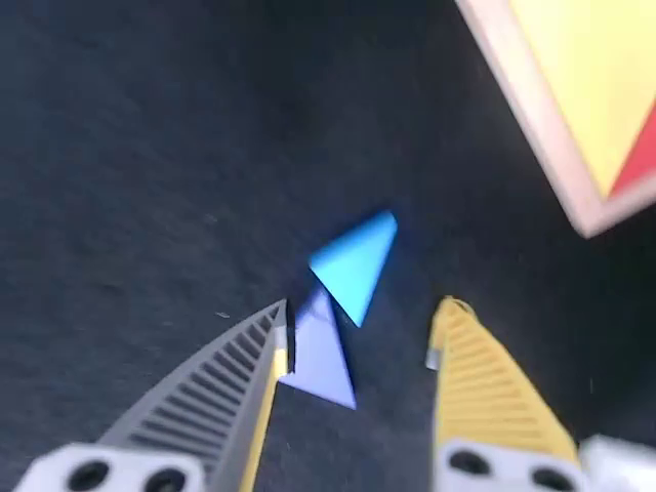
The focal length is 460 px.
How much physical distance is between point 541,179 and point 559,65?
3.8 centimetres

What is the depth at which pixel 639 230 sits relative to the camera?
17.4 cm

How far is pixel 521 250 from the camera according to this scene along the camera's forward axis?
17.4 centimetres

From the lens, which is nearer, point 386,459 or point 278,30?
point 278,30

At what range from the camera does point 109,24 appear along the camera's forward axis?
12.7cm

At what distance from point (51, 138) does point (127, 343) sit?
0.081 metres

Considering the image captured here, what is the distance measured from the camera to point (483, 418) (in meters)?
0.085

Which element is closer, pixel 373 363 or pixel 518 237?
pixel 518 237

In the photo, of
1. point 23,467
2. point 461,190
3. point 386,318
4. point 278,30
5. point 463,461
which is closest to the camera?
point 463,461

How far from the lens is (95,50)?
5.13 inches

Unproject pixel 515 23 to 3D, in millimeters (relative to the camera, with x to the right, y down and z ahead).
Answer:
(55, -61, 131)

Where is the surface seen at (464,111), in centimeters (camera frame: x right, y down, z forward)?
(4.6, -4.0, 14.6)

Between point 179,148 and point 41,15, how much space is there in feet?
0.161

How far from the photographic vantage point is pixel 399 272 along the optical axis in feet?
0.570

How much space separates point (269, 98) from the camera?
140mm

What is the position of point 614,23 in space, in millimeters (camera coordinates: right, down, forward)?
(86, -63, 134)

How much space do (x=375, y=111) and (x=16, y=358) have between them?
6.35 inches

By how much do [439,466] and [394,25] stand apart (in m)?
0.113

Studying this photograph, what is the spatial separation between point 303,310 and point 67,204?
0.089m

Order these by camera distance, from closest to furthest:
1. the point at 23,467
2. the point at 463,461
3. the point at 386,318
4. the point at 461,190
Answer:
1. the point at 463,461
2. the point at 461,190
3. the point at 386,318
4. the point at 23,467

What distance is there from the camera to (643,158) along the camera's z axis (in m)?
0.154

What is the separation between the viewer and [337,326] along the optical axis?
17.8 centimetres

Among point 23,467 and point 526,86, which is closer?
point 526,86
